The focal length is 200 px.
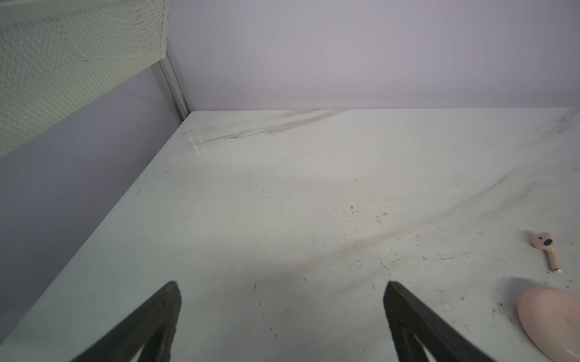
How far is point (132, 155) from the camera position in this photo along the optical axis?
1.091 ft

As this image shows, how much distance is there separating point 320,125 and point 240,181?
0.169 metres

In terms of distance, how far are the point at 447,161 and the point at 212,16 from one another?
0.418 m

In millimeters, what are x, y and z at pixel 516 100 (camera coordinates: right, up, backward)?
(413, 130, -363)

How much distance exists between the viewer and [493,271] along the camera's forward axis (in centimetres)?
17.7

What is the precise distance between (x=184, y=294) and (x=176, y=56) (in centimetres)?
39.9

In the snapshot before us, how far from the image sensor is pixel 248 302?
0.176 m

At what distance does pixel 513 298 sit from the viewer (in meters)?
0.162

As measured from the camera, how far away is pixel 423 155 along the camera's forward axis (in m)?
0.283

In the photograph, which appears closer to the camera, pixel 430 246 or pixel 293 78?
pixel 430 246

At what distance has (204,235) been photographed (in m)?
0.224

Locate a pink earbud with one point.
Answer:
(548, 247)

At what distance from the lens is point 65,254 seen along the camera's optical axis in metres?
0.232

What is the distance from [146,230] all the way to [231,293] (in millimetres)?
130

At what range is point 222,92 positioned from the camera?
0.427 m

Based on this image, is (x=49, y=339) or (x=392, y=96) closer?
(x=49, y=339)

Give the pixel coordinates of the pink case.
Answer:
[552,316]

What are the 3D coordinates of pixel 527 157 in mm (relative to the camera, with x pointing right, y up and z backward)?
(316, 26, -265)

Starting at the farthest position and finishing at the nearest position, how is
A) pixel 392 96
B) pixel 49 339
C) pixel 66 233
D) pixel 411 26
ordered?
1. pixel 392 96
2. pixel 411 26
3. pixel 66 233
4. pixel 49 339
